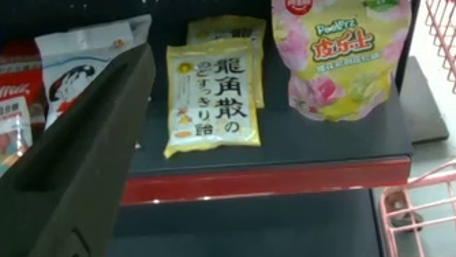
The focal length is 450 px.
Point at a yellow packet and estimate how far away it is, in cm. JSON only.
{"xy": [210, 67], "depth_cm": 67.3}
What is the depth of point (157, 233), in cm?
95.2
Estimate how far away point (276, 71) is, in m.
0.715
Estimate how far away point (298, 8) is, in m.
0.545
